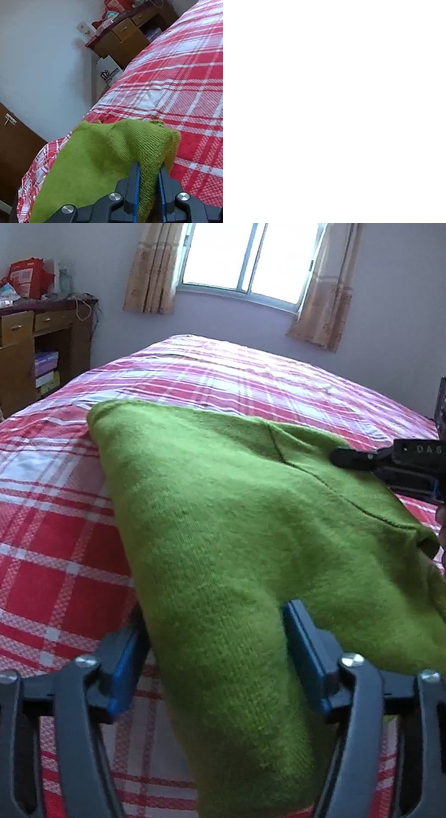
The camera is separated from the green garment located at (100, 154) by 17.6 centimeters.
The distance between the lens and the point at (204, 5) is 51.0 centimeters.
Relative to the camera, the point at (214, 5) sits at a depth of 42.8 centimeters.
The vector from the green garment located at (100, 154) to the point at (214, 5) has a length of 71.3 centimeters.
